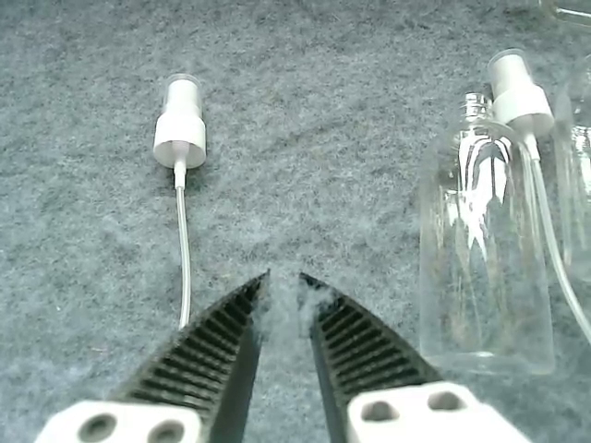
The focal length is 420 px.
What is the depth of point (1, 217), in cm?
19.5
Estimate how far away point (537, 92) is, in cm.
19.1
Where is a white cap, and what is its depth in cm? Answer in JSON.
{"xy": [520, 97], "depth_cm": 18.9}
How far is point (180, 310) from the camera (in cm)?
17.2
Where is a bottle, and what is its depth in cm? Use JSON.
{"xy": [485, 300], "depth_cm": 16.5}
